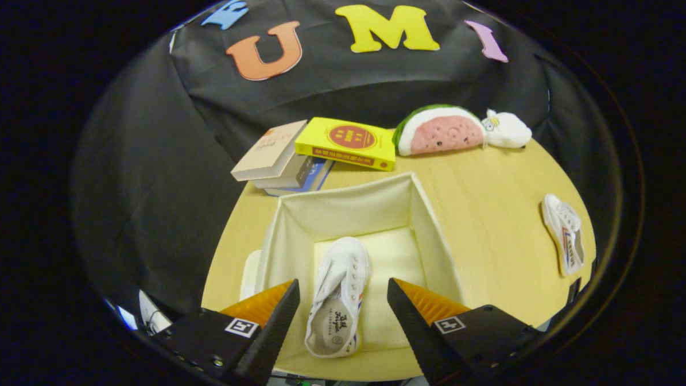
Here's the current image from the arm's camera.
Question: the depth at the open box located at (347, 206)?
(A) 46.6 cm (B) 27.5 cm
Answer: B

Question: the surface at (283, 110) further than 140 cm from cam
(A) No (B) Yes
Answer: A

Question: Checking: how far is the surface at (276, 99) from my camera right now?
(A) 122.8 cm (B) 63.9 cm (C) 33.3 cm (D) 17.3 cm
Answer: B

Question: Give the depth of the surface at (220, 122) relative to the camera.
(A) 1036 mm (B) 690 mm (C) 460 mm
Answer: B

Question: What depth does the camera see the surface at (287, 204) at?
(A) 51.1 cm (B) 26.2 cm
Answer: B

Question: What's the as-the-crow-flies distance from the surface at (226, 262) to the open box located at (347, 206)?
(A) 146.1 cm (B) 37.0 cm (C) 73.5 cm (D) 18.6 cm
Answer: B

